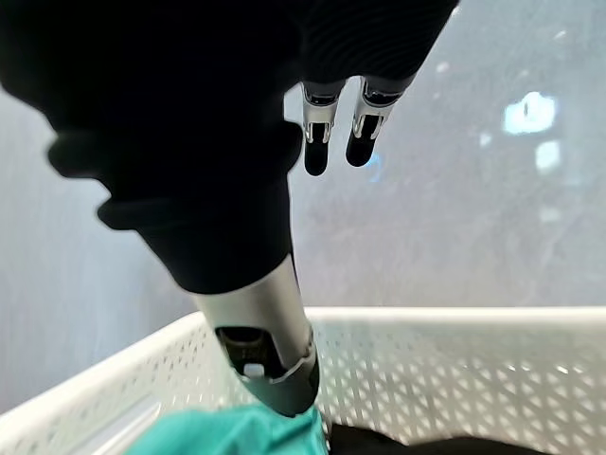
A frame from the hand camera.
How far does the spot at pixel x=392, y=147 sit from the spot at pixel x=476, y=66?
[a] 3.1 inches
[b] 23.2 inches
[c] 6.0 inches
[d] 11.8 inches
[c]
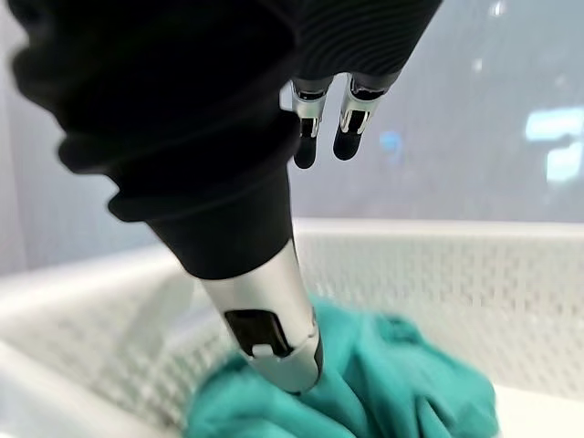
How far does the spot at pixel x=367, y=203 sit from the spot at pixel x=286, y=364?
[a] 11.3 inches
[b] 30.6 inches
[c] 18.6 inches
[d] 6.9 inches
[c]
